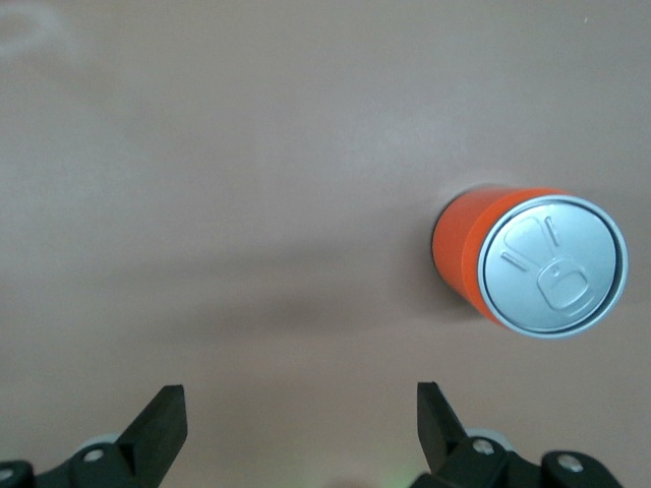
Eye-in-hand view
Query: The large orange can — how wide is it in reality?
Result: The breadth of the large orange can is about 163 millimeters.
Query: How long is the large orange can, as best you can tell?
Result: At full length, the large orange can measures close to 244 millimeters.
